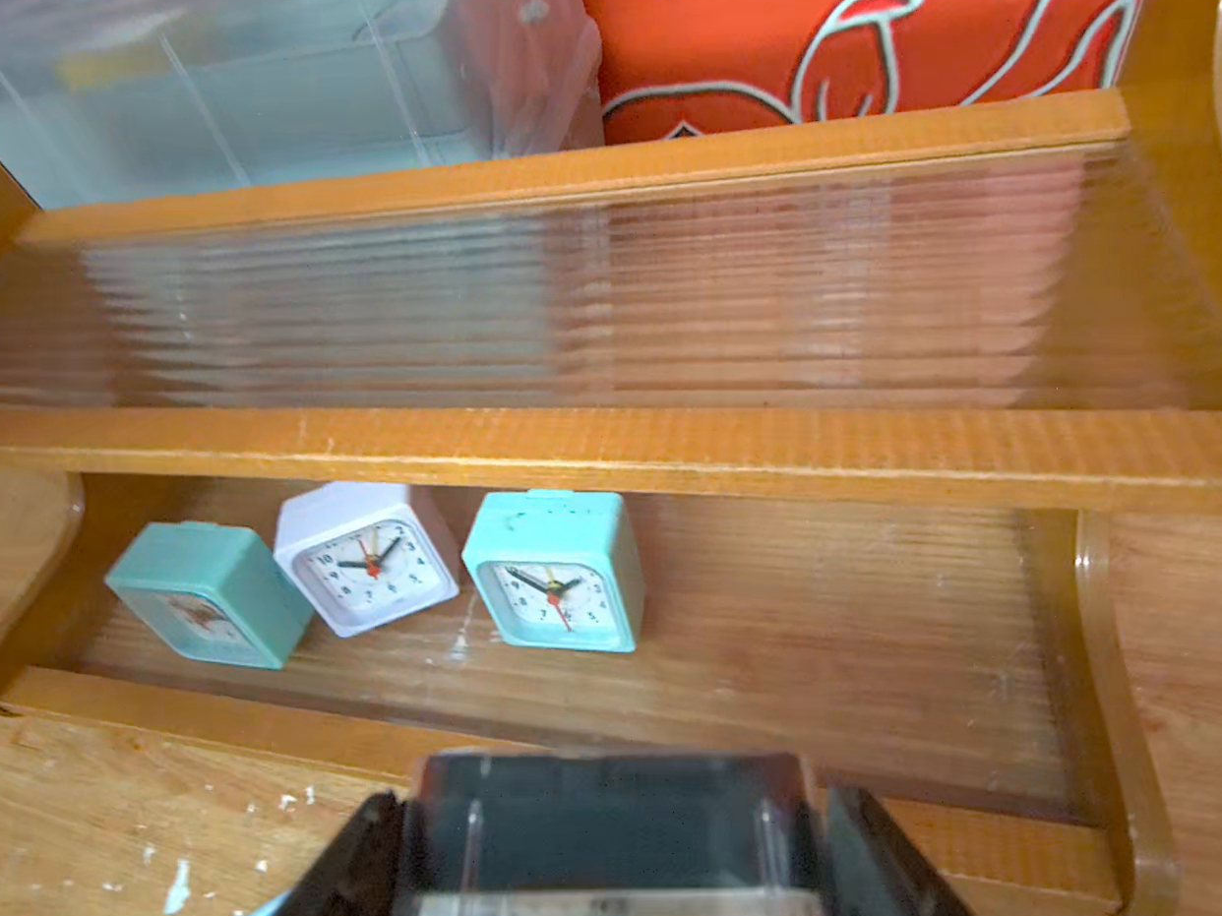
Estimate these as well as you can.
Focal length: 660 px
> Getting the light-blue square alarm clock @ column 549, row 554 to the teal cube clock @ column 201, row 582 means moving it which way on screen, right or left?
left
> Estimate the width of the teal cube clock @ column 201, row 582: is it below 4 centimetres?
no
